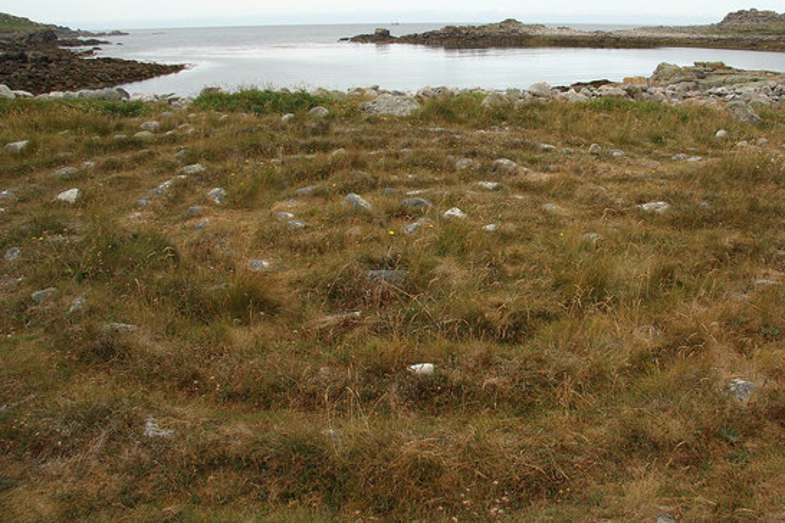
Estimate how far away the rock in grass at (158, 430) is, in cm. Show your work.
Endpoints: (143, 432), (173, 432)
Real size ≈ 16.3 cm
Size in pixels = 173 - 143 = 30 px
Focal length ≈ 520 px
Distance from the camera = focal length · real size / size in pixels = 520 · 16.3 / 30 = 282.5 cm
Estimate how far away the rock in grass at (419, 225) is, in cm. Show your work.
Endpoints: (403, 232), (431, 219)
Real size ≈ 31.5 cm
Size in pixels = √((431 - 403)² + (232 - 219)²) = 31 px
Distance from the camera = focal length · real size / size in pixels = 520 · 31.5 / 31 = 528.4 cm
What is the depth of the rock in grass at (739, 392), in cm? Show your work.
Endpoints: (726, 390), (755, 390)
Real size ≈ 17.3 cm
Size in pixels = 755 - 726 = 29 px
Distance from the camera = focal length · real size / size in pixels = 520 · 17.3 / 29 = 310.2 cm
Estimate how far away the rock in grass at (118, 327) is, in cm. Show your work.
Endpoints: (104, 326), (137, 329)
Real size ≈ 23.5 cm
Size in pixels = √((137 - 104)² + (329 - 326)²) = 33 px
Distance from the camera = focal length · real size / size in pixels = 520 · 23.5 / 33 = 370.3 cm
